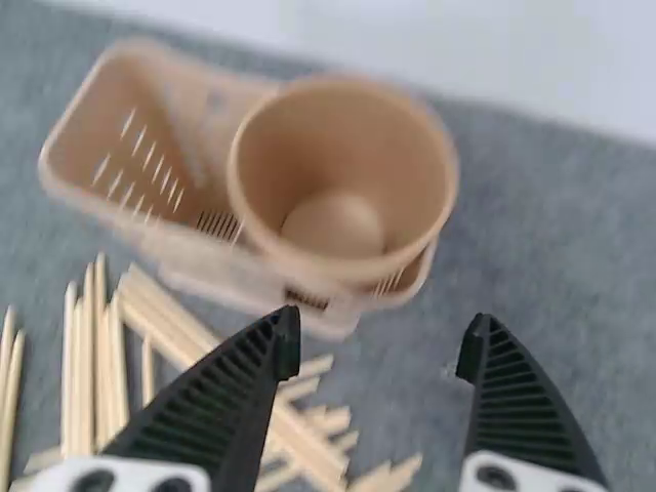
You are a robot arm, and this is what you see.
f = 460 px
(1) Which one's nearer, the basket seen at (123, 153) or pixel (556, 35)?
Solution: the basket seen at (123, 153)
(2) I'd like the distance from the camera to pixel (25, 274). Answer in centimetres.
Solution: about 31.6 centimetres
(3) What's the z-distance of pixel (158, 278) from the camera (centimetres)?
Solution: about 32.2 centimetres
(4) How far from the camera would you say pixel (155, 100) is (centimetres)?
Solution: about 21.6 centimetres
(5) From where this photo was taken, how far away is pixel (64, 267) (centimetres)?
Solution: about 31.9 centimetres
